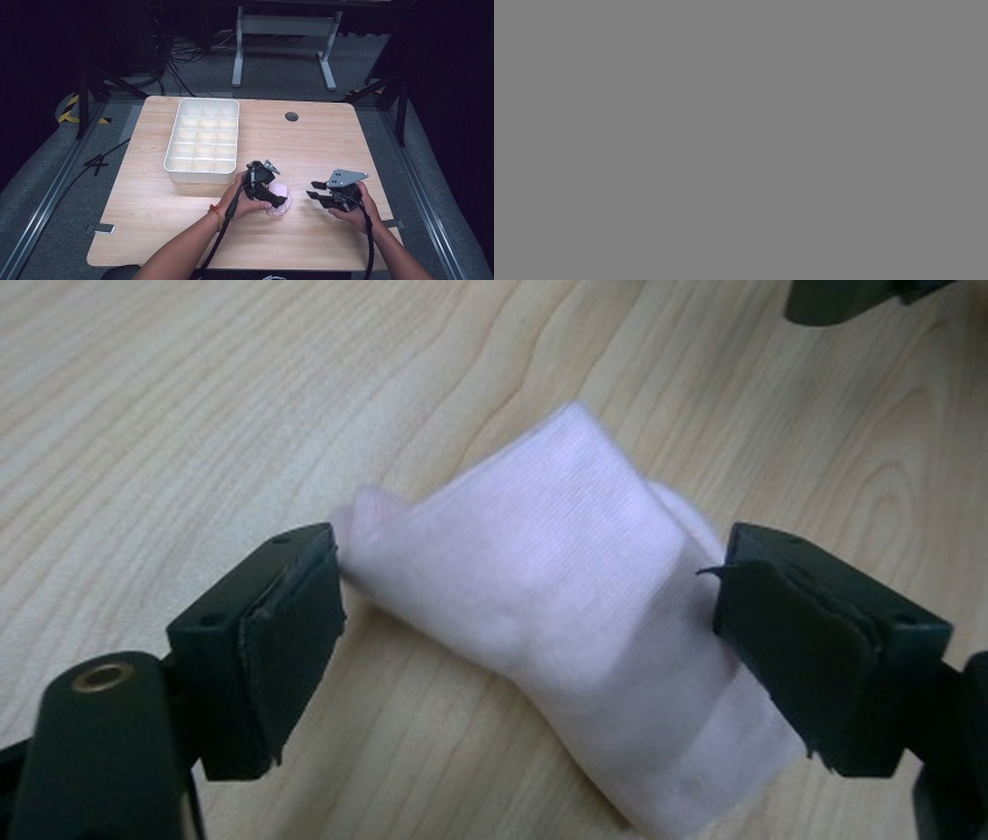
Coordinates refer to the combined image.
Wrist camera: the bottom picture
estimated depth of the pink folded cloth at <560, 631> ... 3.7 inches
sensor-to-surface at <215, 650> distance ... 2.4 inches
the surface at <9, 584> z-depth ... 4.0 inches
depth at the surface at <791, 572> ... 3.0 inches
